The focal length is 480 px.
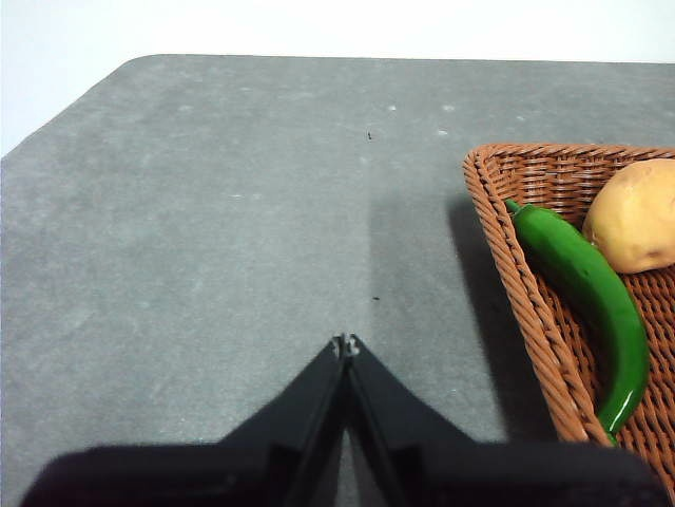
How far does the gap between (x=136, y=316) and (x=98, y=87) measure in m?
0.436

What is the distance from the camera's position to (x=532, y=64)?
0.691 meters

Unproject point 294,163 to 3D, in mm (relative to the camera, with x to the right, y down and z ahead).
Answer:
(-47, -85, 445)

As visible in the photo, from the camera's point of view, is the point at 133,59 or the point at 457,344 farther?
the point at 133,59

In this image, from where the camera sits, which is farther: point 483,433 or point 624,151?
point 624,151

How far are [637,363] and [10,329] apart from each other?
334 millimetres

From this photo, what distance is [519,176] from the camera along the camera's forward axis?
0.339 metres

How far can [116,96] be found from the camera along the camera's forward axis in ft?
1.871

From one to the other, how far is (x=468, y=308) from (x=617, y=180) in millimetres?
119

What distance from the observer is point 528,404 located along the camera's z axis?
24.3 cm

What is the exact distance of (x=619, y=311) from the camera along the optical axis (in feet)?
0.793

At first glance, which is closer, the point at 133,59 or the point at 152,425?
the point at 152,425

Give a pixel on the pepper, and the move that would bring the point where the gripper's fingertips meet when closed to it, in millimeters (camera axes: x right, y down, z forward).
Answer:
[591, 296], offset (131, -5, 123)

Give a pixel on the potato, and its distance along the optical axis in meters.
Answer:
(636,214), 0.273 meters

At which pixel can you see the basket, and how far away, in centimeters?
[506,275], 22.7 centimeters

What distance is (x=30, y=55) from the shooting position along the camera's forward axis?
2.256 ft

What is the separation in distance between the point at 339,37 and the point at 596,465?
721 mm

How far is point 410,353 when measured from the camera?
268 millimetres

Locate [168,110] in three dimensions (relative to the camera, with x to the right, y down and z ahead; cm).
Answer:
(-19.8, -16.1, 53.7)

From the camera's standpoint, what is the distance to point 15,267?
320mm
